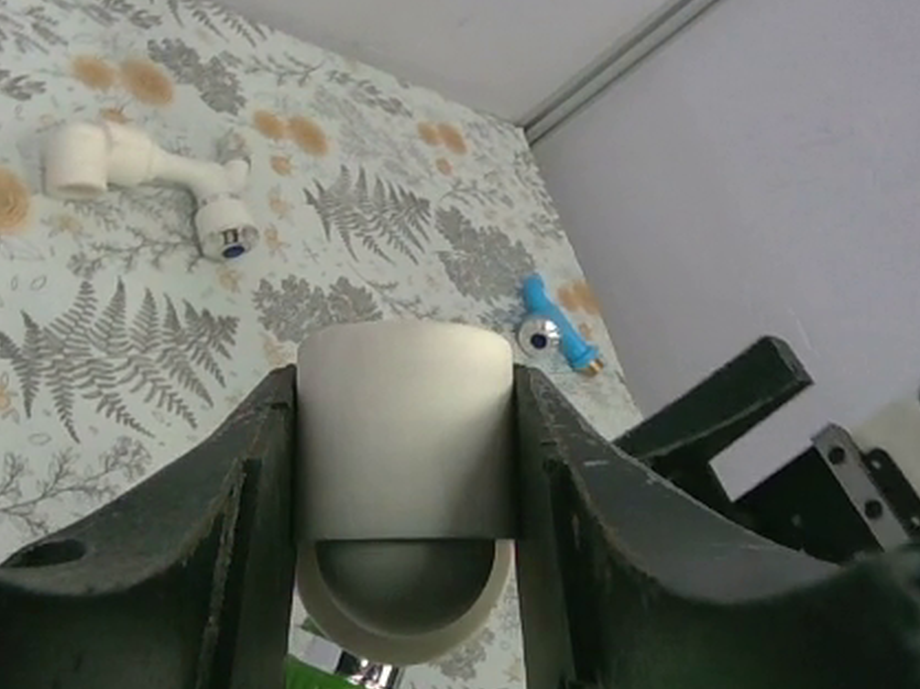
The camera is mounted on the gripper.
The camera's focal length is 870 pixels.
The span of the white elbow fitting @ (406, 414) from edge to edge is 30 mm.
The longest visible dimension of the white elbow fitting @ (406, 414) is 49 mm.
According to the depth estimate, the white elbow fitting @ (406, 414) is 122 mm from the camera.
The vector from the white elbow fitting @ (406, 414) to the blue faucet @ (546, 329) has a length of 654 mm.
